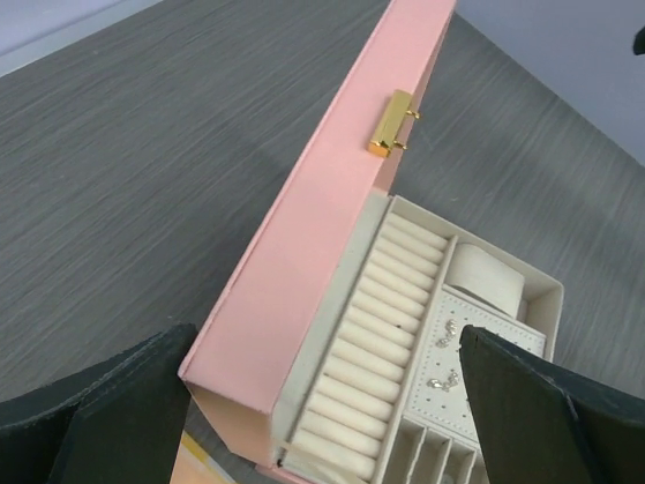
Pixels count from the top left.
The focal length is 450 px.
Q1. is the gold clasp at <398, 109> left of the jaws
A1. no

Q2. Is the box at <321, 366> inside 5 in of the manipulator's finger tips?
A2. no

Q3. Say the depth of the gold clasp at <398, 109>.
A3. 6.3 in

